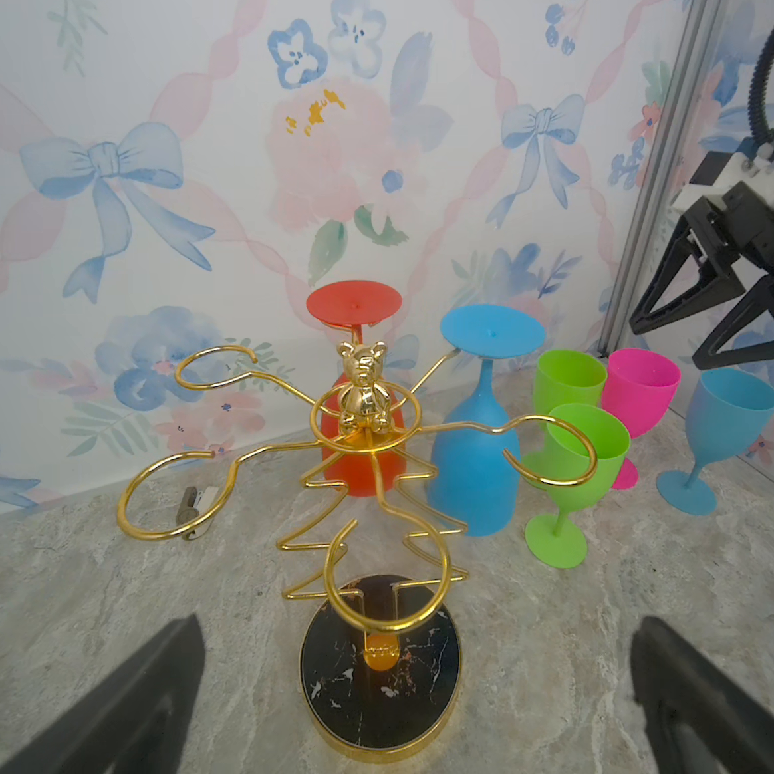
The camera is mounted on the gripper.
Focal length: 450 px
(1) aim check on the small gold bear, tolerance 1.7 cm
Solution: no
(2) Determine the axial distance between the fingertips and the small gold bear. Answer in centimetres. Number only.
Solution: 16.7
